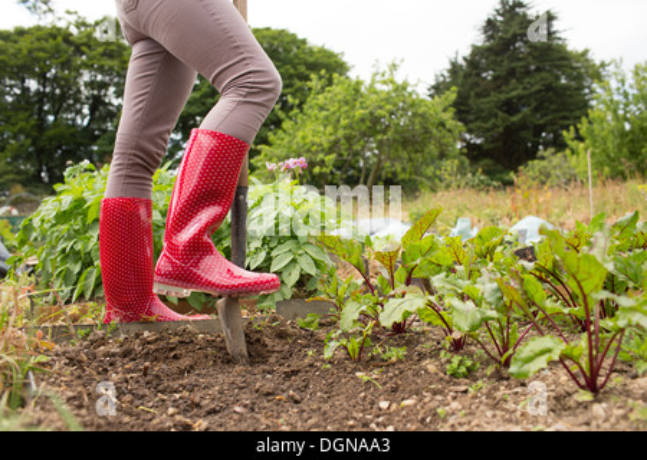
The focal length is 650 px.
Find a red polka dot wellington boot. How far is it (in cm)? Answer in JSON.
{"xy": [203, 222], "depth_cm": 162.1}
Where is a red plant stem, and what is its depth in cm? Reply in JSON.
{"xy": [613, 358], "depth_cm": 134.9}
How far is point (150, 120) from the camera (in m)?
1.901
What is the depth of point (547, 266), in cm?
158.9
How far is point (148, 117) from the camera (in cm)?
189.6
